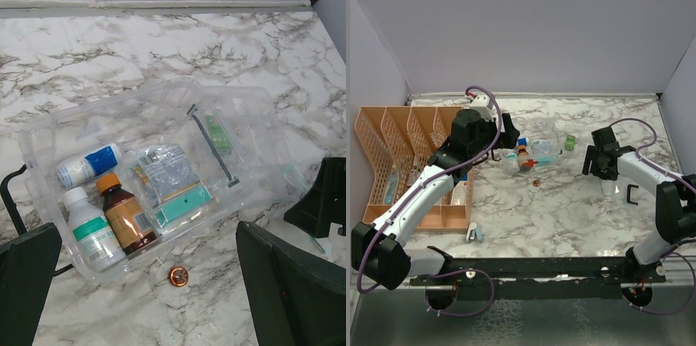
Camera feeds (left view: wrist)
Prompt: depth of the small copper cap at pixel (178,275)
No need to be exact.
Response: The estimated depth of the small copper cap at pixel (178,275) from the camera is 40 centimetres.

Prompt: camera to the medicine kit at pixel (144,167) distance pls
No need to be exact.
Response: The camera is separated from the medicine kit at pixel (144,167) by 39 centimetres.

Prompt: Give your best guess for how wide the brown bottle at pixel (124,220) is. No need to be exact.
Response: The breadth of the brown bottle at pixel (124,220) is about 4 centimetres.

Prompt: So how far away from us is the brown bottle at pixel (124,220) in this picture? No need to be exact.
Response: The brown bottle at pixel (124,220) sits 36 centimetres from the camera.

